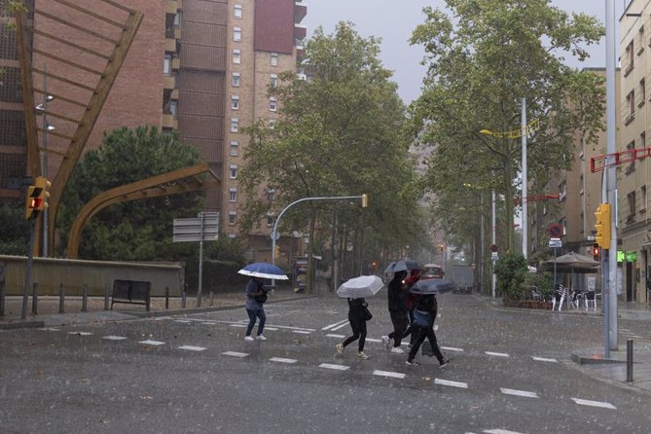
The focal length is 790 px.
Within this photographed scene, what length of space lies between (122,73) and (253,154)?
1080cm

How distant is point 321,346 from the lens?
15202mm

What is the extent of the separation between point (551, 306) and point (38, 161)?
71.7ft

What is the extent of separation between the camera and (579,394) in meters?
10.2

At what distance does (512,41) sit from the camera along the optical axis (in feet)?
132

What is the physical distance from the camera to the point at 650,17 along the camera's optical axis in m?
43.6

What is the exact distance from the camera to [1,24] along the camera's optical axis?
41809 mm

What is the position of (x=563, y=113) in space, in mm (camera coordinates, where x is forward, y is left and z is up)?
(42201, -12679, 5511)

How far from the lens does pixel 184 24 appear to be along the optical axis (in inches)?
3063

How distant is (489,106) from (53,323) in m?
28.6

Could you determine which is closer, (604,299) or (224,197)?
(604,299)

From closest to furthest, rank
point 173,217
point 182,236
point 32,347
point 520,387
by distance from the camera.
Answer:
point 520,387, point 32,347, point 182,236, point 173,217

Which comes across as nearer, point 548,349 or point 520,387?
point 520,387

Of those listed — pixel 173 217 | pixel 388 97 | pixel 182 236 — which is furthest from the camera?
pixel 388 97

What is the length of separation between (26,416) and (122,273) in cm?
2400

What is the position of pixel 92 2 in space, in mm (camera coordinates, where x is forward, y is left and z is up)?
(56075, 16398, 15127)

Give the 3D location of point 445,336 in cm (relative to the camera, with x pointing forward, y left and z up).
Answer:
(1859, -281, -279)

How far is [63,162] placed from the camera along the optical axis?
33.2 meters

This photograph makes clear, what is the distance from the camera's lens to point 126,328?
59.7 feet

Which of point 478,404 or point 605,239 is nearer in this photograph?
point 478,404

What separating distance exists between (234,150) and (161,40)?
81.0ft

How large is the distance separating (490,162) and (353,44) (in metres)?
16.0

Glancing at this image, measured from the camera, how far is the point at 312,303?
38.3m
